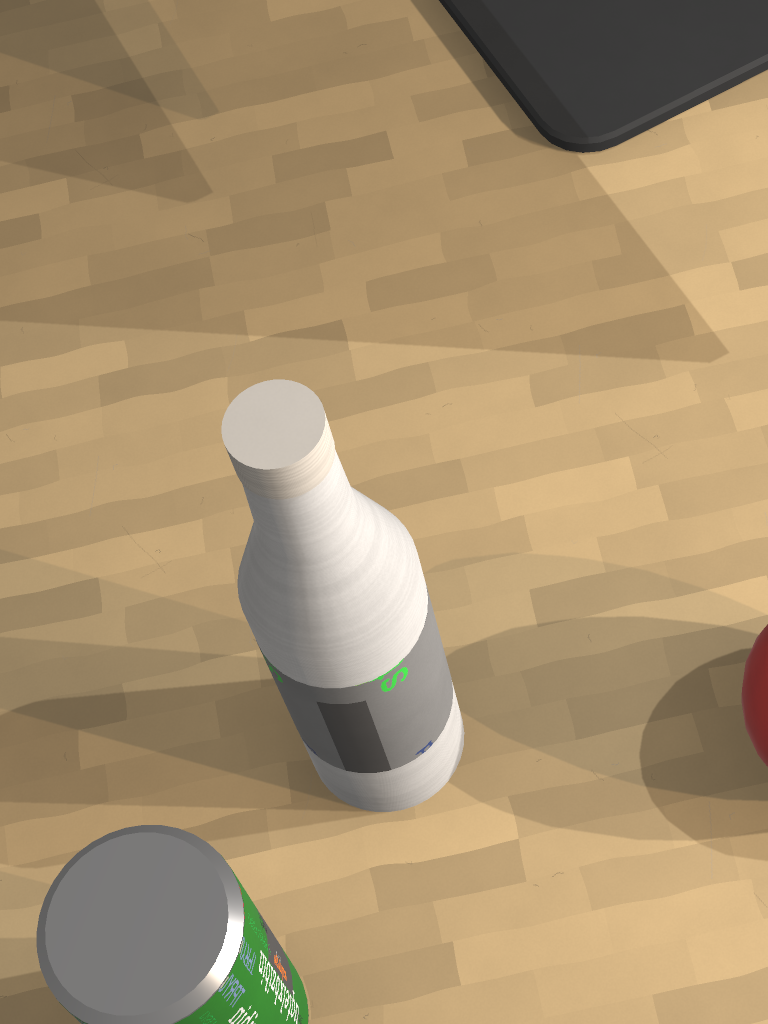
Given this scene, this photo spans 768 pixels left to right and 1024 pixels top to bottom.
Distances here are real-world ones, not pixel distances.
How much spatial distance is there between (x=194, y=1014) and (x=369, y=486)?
10.90 inches

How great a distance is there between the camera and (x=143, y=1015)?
576 millimetres

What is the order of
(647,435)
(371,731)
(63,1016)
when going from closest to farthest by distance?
(371,731) < (63,1016) < (647,435)

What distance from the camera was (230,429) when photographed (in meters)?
0.54

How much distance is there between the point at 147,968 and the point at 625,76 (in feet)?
1.58

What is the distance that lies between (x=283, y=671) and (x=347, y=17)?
1.376 feet

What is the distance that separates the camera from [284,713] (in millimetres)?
753

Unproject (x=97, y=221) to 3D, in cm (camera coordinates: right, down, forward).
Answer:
(-13.3, -13.5, 89.0)

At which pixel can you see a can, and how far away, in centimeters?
(162, 937), 58.7 centimeters

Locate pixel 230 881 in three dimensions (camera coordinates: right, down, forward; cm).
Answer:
(-4.8, 11.5, 59.5)

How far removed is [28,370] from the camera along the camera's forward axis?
85.3cm

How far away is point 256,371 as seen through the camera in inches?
32.89

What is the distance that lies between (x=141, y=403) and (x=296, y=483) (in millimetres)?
305

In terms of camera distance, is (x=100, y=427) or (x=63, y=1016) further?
(x=100, y=427)

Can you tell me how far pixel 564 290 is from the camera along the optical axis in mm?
833

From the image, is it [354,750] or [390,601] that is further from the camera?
[354,750]

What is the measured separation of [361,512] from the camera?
0.59m

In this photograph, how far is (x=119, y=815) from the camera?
29.21 inches
